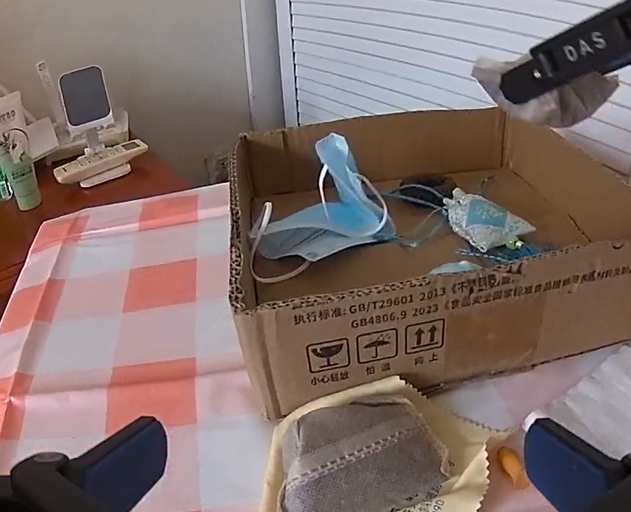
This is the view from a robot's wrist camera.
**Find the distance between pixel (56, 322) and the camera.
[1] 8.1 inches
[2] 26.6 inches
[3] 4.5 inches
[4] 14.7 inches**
[4]

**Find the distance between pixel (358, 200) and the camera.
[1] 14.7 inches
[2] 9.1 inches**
[1]

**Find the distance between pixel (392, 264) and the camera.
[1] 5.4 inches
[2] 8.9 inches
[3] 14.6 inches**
[3]

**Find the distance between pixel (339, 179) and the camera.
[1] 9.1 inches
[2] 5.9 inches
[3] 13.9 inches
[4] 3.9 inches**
[3]

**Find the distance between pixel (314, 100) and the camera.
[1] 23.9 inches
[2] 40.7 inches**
[2]

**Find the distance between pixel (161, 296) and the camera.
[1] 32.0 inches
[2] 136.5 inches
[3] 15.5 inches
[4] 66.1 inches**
[3]

